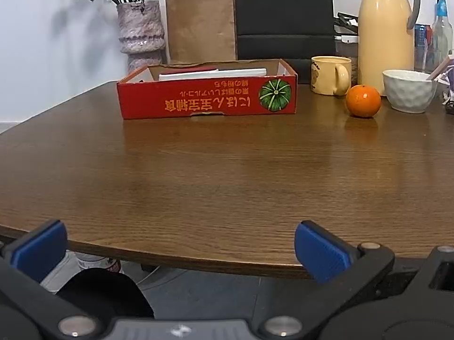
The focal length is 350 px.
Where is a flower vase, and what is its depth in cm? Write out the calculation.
Position in the image: (139, 22)
Edge pixels: (119, 38), (164, 34)
Size in the image = sqrt((164 - 119)^2 + (38 - 34)^2) = 45 px
True size ≈ 12.9 cm
Distance = focal length * true size / size in the image = 350 * 12.9 / 45 = 100.3 cm
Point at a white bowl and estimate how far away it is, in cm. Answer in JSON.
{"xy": [410, 92], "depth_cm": 54.2}
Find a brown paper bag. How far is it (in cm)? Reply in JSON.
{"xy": [200, 16], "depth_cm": 92.5}
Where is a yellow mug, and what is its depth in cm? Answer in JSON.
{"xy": [331, 71], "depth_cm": 70.2}
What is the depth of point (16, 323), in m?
0.052
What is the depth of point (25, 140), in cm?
59.4
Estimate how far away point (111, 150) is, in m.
0.510
